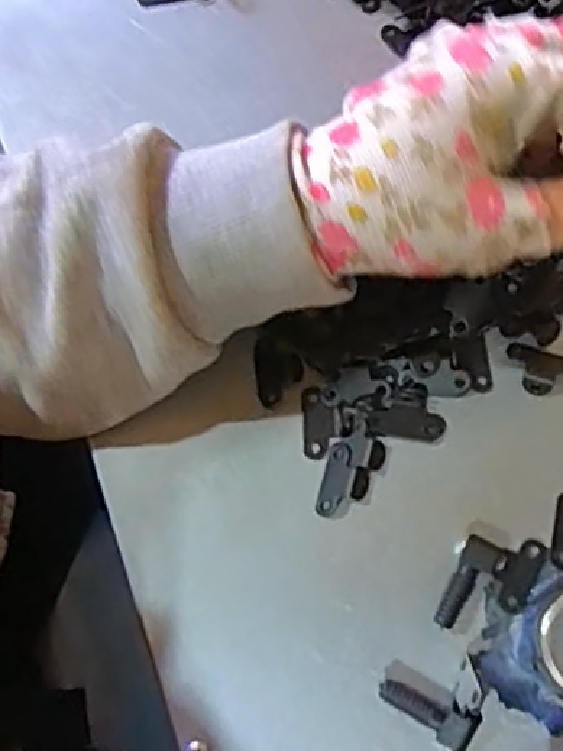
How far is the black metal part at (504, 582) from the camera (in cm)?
30.9
